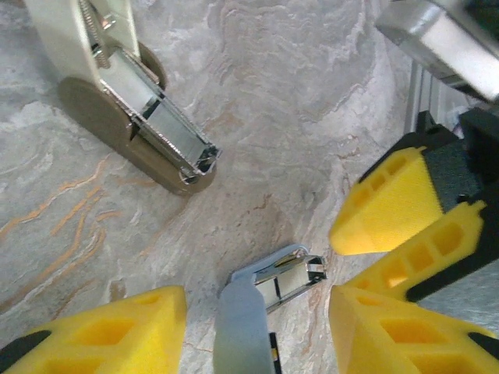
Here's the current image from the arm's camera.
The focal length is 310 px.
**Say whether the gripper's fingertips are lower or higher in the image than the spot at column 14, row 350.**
Higher.

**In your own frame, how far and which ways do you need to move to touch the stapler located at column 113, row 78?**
Left: 48 millimeters / up: 61 millimeters / forward: 36 millimeters.

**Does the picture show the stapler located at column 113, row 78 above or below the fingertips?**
Above.

